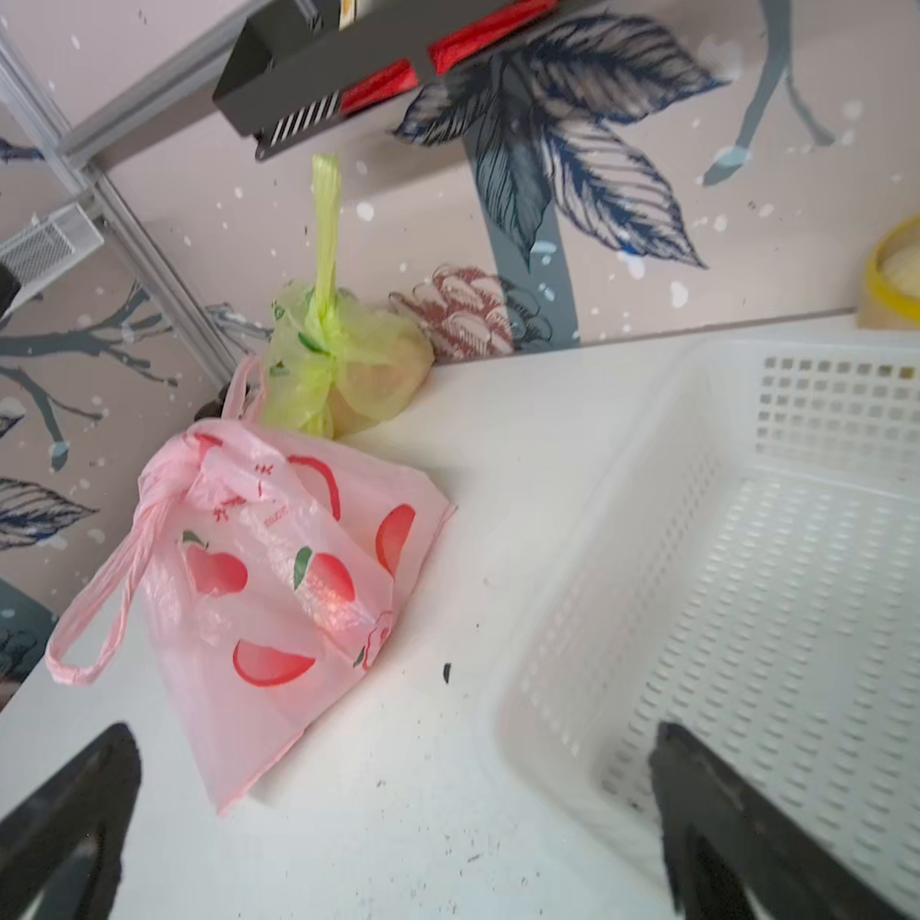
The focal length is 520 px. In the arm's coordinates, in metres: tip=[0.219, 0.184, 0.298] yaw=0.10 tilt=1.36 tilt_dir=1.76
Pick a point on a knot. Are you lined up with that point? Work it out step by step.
Knot: at (191, 457)
Spot straight below the gripper: below the image
Gap right in the image ≈ -0.212 m
Gap up in the image ≈ 0.275 m
Image right, in the arm's axes = (cos(yaw), sin(yaw)) = (cos(0.10), sin(0.10)) = (0.995, 0.100)
Image up, in the arm's axes = (-sin(yaw), cos(yaw)) = (-0.100, 0.995)
Move = gap right · image right + gap up · image up = -0.212 · (0.995, 0.100) + 0.275 · (-0.100, 0.995) = (-0.238, 0.252) m
Goal = tip + move = (0.219, 0.184) + (-0.238, 0.252) = (-0.019, 0.436) m
Distance to move = √((-0.238)² + 0.252²) = 0.347 m
Lined up (within 0.02 m)? 0.347 ≥ 0.02, so no
